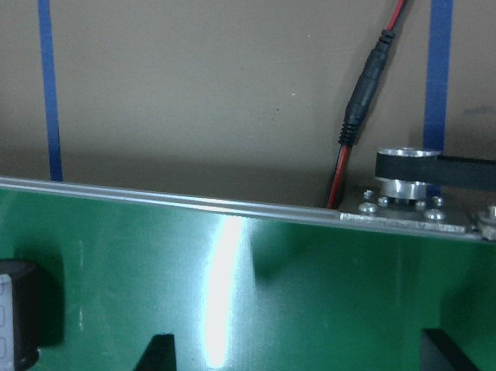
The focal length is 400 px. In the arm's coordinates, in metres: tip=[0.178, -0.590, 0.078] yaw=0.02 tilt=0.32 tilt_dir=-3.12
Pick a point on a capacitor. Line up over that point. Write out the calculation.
Capacitor: at (12, 287)
Where the gripper would land: (301, 328)
Offset right in the image ≈ -0.138 m
Offset up in the image ≈ 0.013 m
Image right, in the arm's axes = (cos(yaw), sin(yaw)) = (cos(0.02), sin(0.02)) = (1.000, 0.020)
Image up, in the arm's axes = (-sin(yaw), cos(yaw)) = (-0.020, 1.000)
Move = offset right * image right + offset up * image up = -0.138 * (1.000, 0.020) + 0.013 * (-0.020, 1.000) = (-0.138, 0.010) m
New position = tip + move = (0.178, -0.590) + (-0.138, 0.010) = (0.040, -0.580) m
Distance to move = sqrt((-0.138)^2 + 0.010^2) = 0.138 m
Lined up before moving (within 0.02 m)? 0.138 >= 0.02, so no
